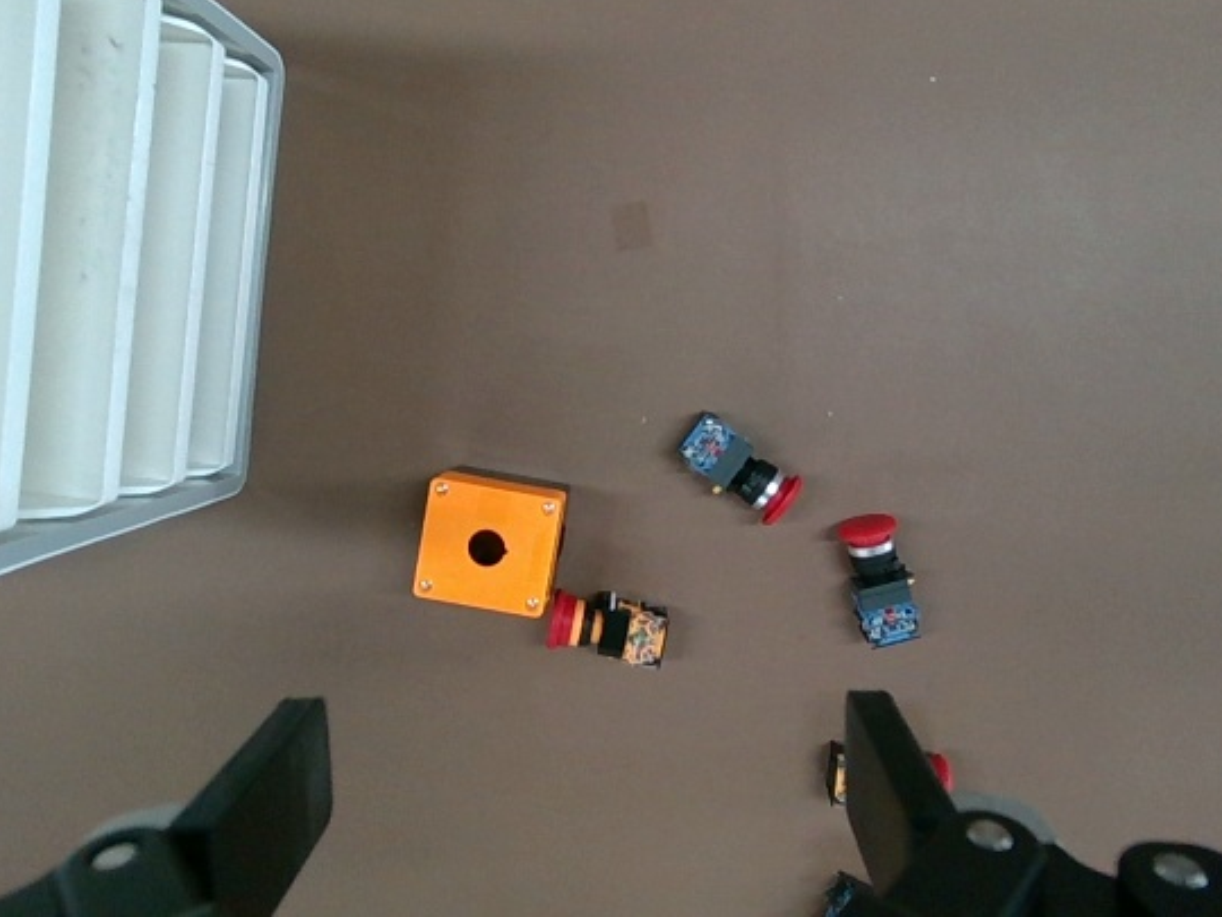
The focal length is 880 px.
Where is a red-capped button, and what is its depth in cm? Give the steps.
Position in the image: (870, 530)
Opposite edges: (836, 530), (895, 530)
Apparent span = 895 − 836 = 59 px
True span ≈ 3.6 cm
Depth = focal length × true span / apparent span = 880 × 3.6 / 59 = 53.7 cm
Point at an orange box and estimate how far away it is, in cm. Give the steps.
Position in the image: (492, 530)
Opposite edges: (421, 530), (557, 554)
Apparent span = √((557 − 421)² + (554 − 530)²) = 138 px
True span ≈ 8.1 cm
Depth = focal length × true span / apparent span = 880 × 8.1 / 138 = 51.7 cm
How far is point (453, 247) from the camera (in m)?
0.565
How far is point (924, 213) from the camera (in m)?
0.562
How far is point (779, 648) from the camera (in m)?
0.575
